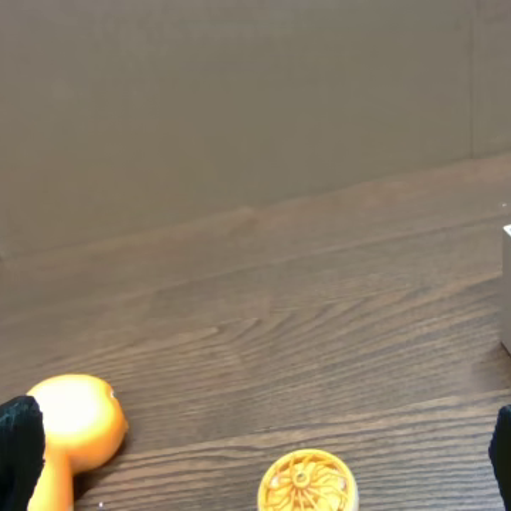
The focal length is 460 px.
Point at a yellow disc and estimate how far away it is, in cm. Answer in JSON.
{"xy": [308, 480], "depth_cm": 23.7}
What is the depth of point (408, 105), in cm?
55.4
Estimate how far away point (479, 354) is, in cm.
31.3
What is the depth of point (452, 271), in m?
0.399
